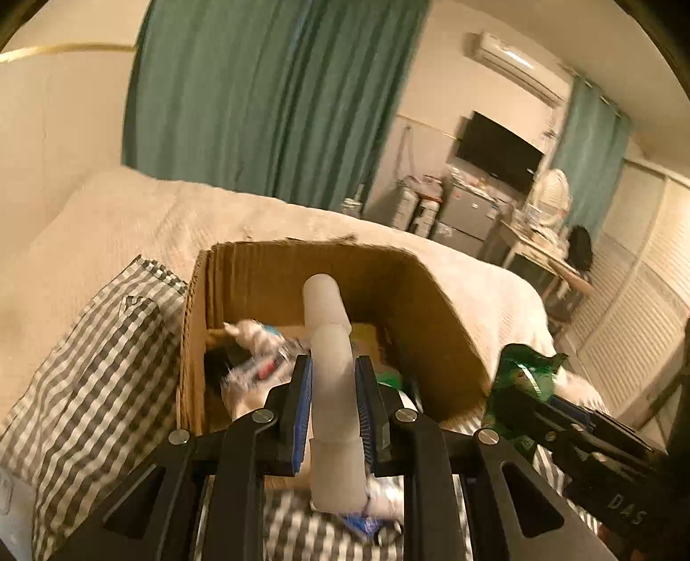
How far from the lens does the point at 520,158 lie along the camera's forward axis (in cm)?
172.6

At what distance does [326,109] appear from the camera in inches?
66.98

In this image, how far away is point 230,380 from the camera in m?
0.24

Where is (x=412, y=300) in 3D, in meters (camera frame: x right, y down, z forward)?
(0.090, 0.026, 0.356)

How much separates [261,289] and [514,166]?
7.496 feet

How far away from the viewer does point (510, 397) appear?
189 mm

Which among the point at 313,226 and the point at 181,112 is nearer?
the point at 313,226

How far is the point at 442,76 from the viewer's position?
1.56 meters

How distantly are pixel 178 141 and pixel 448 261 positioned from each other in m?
1.14

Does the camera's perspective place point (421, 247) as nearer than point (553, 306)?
Yes

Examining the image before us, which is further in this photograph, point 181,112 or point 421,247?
point 181,112

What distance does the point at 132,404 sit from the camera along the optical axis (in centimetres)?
19.4

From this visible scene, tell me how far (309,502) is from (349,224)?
1.880 ft

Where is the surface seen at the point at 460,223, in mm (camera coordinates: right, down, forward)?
(825, -407, 1798)

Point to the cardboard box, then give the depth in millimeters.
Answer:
(436,301), 316 millimeters

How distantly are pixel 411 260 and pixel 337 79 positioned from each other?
187.5 centimetres

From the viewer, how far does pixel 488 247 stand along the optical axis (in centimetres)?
193.4

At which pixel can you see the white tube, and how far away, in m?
[331,346], 0.123 m

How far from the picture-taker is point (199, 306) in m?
0.24
